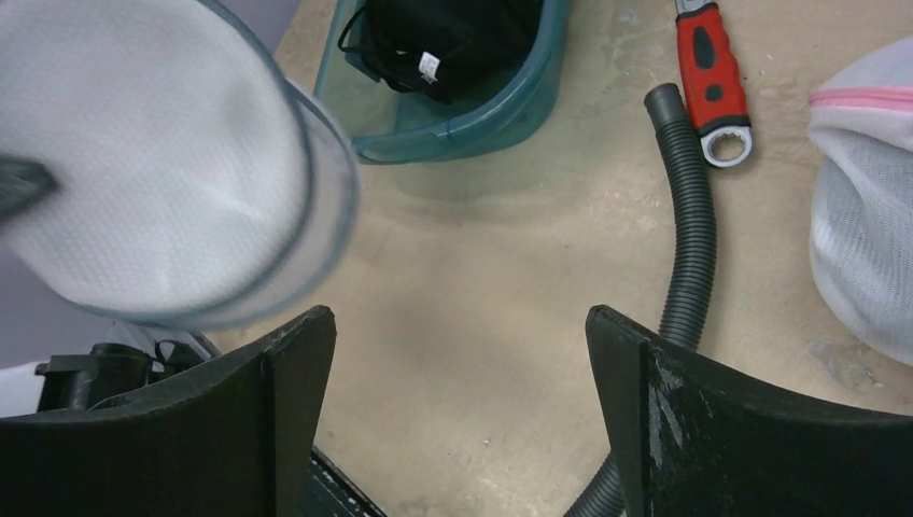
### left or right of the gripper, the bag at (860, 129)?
right

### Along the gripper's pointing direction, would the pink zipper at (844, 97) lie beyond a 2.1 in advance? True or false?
True

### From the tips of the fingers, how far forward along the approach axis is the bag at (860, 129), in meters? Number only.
0.088

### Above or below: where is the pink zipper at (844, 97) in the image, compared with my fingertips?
Above

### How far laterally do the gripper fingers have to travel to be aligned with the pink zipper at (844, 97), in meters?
0.170 to the right

